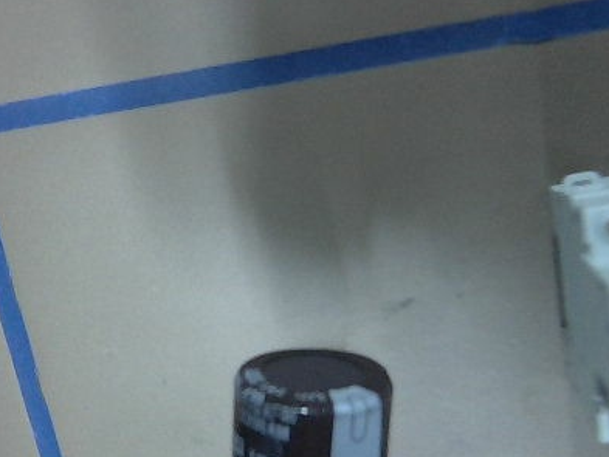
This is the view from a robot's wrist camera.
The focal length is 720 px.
Query: I need the depth offset of point 394,428 relative to point 406,39, please.
Result: 3.6 centimeters
Query: Quick one: depth of point 81,44?
Result: 22.9 centimeters
Query: In the actual world, point 208,302 is how far from point 406,39?
Result: 10.9 centimeters
Query: Straight-line distance, point 394,428 to point 81,44?
Result: 17.1 centimeters
Query: Report the point-to-point distance between point 522,343 and point 62,17.
Result: 18.6 centimeters
Query: Range to point 208,302?
Result: 25.0 centimeters
